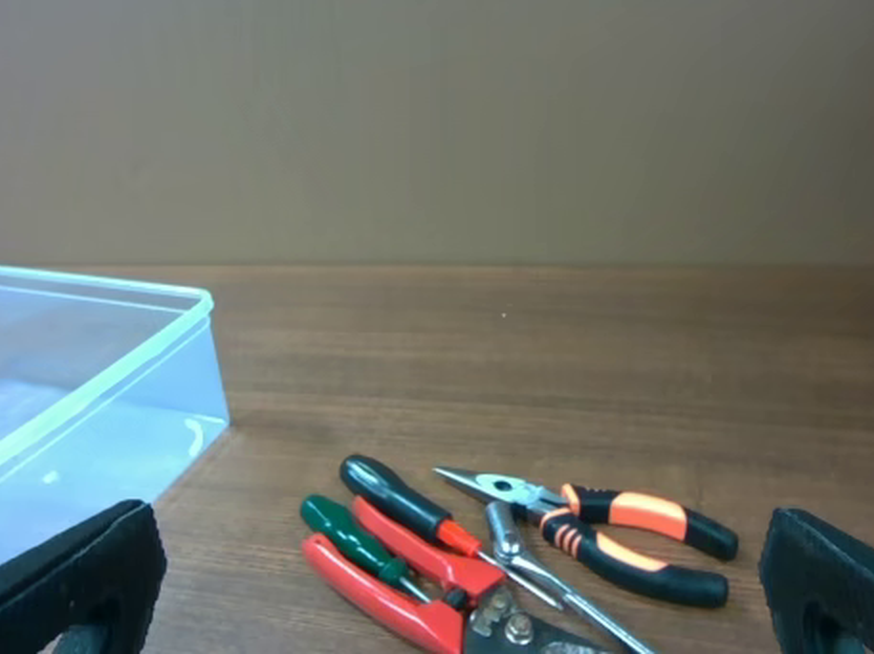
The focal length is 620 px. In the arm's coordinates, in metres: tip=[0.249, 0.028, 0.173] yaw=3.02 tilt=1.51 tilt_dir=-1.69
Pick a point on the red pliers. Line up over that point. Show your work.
Red pliers: pixel (469, 624)
Where the gripper would land: below the picture
Gap right in the picture ≈ -0.007 m
Gap up in the picture ≈ 0.108 m
Picture right, in the arm's axes = (cos(yaw), sin(yaw)) = (cos(3.02), sin(3.02)) = (-0.993, 0.121)
Picture up, in the arm's axes = (-sin(yaw), cos(yaw)) = (-0.121, -0.993)
Move = gap right × picture right + gap up × picture up = -0.007 × (-0.993, 0.121) + 0.108 × (-0.121, -0.993) = (-0.006, -0.108) m
New position = tip + move = (0.249, 0.028) + (-0.006, -0.108) = (0.243, -0.080) m
Distance to move = √((-0.006)² + (-0.108)²) = 0.108 m
Lined up to begin with (within 0.02 m)? 0.108 ≥ 0.02, so no
